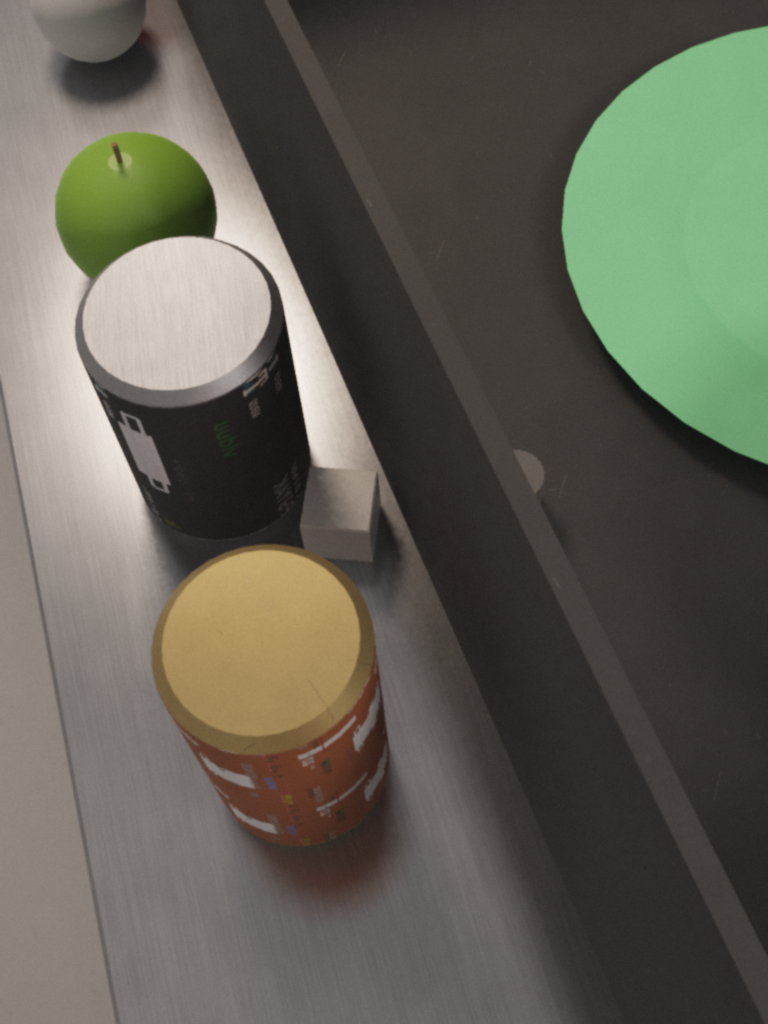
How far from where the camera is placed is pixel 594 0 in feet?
2.132

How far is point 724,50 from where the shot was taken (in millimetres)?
609

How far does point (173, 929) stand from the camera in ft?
1.452

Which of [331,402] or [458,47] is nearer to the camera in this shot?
[331,402]

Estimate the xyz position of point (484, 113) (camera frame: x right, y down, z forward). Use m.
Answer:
(0.050, -0.198, 0.616)

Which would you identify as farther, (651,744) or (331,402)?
(331,402)

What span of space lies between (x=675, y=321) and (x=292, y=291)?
173mm

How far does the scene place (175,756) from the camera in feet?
1.549

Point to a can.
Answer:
[198, 384]

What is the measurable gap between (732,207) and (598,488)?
16.2 centimetres

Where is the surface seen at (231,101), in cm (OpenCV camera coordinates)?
(-7.3, -19.6, 59.1)

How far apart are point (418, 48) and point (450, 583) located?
0.321 m

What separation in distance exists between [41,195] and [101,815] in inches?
12.24

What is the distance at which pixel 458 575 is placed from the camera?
1.433ft

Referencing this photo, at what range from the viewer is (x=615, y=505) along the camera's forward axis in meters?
0.511

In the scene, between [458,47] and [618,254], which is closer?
[618,254]

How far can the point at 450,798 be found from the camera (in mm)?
460

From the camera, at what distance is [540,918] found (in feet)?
1.440
